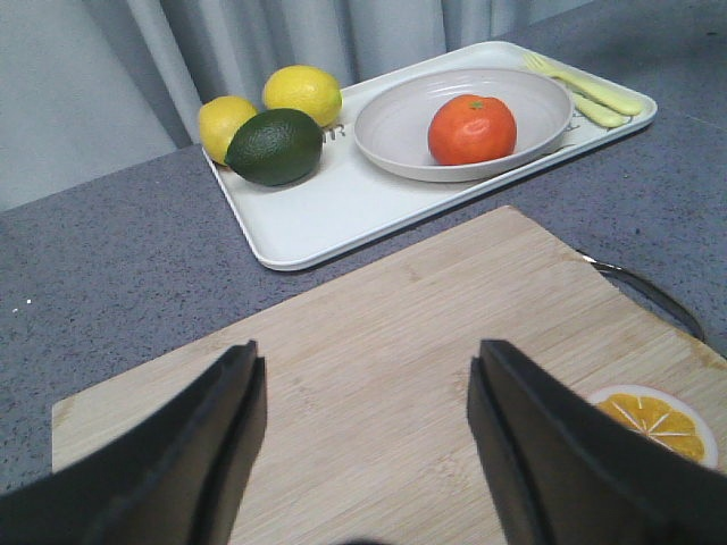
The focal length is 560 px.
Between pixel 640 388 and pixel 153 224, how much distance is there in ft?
1.312

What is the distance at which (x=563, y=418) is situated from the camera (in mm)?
82

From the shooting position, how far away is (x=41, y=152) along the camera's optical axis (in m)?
0.547

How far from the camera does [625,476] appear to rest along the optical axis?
0.067m

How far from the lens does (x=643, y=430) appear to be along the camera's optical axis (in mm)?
256

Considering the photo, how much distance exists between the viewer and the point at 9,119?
1.701 feet

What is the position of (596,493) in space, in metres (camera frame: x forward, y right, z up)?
(0.070, 0.029, -0.031)

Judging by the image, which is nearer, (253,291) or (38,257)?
(253,291)

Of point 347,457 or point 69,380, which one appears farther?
point 69,380

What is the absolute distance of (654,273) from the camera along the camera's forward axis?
1.160ft

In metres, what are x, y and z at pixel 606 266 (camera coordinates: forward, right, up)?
(0.357, 0.154, -0.012)

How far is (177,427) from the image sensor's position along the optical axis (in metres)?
0.081

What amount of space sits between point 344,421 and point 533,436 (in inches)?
8.49

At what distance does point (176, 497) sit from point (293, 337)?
270 millimetres

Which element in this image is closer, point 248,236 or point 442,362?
point 442,362

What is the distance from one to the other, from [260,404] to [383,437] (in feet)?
0.590

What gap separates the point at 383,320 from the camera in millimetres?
344

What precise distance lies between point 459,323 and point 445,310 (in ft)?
0.042

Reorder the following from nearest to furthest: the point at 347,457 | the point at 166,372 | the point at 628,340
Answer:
the point at 347,457
the point at 628,340
the point at 166,372

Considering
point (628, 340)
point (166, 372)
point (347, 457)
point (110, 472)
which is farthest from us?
point (166, 372)

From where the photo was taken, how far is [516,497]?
95mm

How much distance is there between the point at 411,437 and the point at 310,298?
0.124 metres

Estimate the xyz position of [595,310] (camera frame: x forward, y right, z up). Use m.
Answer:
(0.322, 0.133, -0.036)
